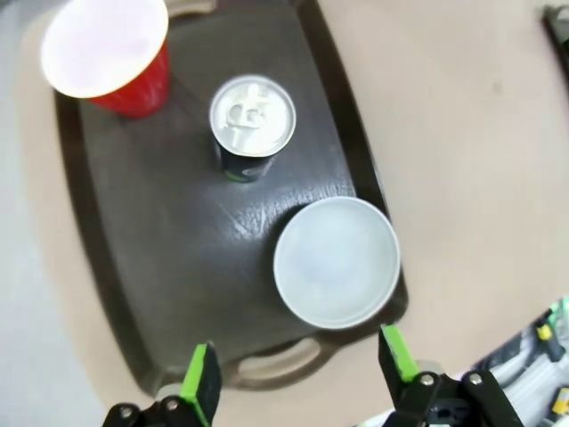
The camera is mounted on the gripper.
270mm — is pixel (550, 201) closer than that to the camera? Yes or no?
No.
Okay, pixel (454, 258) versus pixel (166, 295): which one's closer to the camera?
Pixel (166, 295).
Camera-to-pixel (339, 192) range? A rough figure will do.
Approx. 328mm.
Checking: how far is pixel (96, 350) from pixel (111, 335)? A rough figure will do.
Approx. 27mm.
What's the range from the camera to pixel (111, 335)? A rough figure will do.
Approx. 270mm.
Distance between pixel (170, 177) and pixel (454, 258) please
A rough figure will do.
Approx. 325mm.
